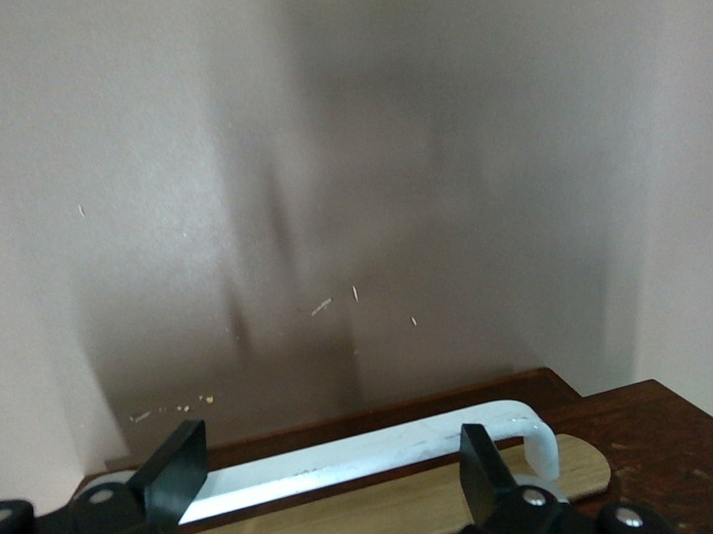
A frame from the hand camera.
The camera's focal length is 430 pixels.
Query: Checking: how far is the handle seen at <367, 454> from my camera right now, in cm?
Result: 15.1
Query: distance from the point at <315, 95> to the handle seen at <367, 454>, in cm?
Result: 19.5
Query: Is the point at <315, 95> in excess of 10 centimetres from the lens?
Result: Yes.
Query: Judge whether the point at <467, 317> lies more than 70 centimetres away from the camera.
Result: No.
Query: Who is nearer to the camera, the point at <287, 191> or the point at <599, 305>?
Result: point at <287, 191>
